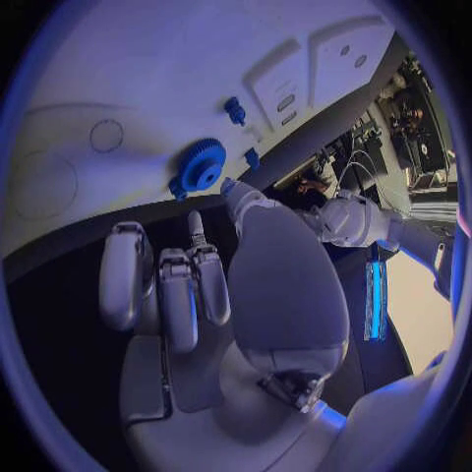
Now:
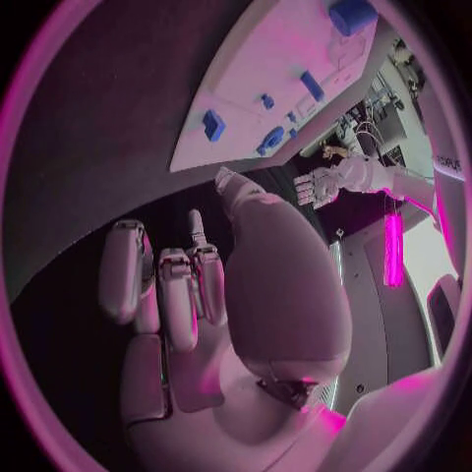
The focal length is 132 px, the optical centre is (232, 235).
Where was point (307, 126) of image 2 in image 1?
[280, 150]
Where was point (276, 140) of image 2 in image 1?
[205, 167]
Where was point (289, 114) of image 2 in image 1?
[229, 105]
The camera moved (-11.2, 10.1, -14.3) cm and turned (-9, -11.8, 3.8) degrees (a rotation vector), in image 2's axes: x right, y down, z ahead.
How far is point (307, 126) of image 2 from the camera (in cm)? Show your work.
In image 1: (280, 150)
Lens distortion: too large to triangulate
Depth ≈ 35.4 cm
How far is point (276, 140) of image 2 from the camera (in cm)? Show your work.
In image 1: (205, 167)
Lens distortion: too large to triangulate
Depth ≈ 27.4 cm
